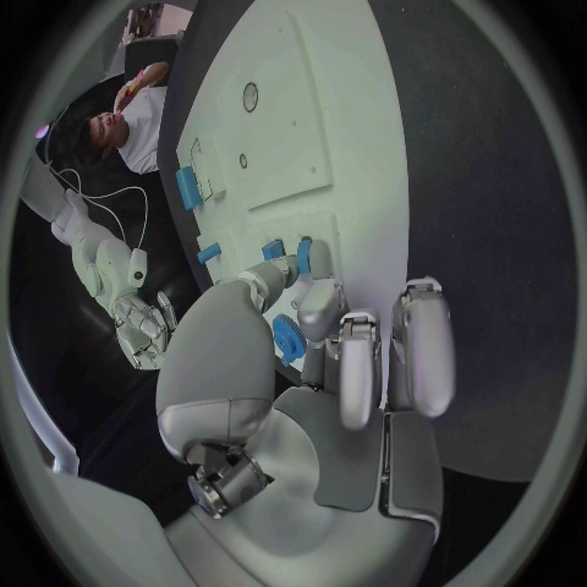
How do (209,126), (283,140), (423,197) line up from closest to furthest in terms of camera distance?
(423,197), (283,140), (209,126)

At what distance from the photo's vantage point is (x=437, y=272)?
3.43 inches

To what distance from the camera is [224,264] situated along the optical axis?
0.924 feet

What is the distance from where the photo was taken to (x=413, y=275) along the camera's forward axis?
0.098 m

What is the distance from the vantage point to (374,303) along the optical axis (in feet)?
0.424

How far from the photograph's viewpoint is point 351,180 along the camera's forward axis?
0.322 ft

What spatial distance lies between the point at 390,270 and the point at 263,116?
14.1 cm

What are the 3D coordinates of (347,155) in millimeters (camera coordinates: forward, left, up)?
(91, -34, 73)

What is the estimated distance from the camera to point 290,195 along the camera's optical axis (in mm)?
126

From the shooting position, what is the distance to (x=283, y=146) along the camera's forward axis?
0.357 ft

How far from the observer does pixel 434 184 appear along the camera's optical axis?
6.7 centimetres

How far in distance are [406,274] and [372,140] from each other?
0.246ft

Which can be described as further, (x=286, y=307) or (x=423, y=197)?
(x=286, y=307)

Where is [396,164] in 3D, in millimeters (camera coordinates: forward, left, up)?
(76, -59, 62)

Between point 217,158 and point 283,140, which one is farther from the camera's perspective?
point 217,158

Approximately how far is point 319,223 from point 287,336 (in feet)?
0.445

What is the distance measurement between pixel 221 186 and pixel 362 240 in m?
0.182

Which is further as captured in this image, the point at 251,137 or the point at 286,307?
the point at 286,307

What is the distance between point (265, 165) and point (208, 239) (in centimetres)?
21.0

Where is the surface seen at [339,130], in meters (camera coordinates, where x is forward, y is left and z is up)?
(0.086, -0.028, 0.086)

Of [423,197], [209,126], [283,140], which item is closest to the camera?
[423,197]

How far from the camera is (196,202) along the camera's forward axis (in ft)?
0.780

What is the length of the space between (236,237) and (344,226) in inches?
6.37
